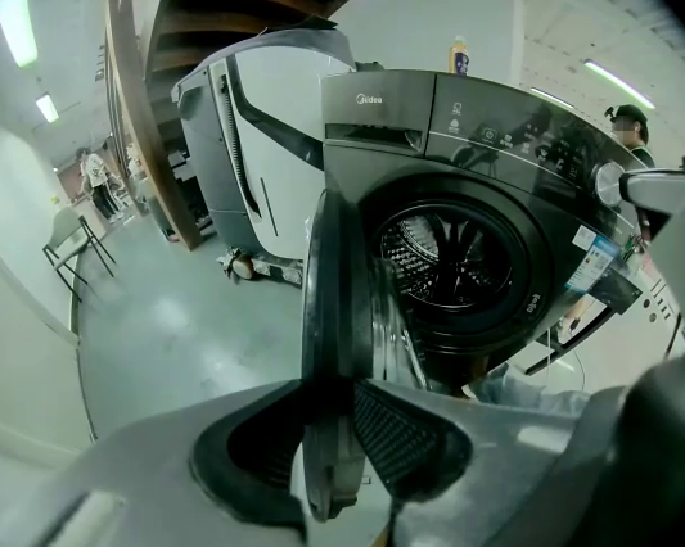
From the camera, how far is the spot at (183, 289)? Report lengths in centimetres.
96.9 cm

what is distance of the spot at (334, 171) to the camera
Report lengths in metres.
0.375 m

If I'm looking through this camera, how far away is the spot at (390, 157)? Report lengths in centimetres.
29.9 cm

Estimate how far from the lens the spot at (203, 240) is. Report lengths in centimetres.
129.7 cm

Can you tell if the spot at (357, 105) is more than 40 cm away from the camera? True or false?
false

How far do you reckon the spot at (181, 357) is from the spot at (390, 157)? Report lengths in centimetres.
108.0 cm

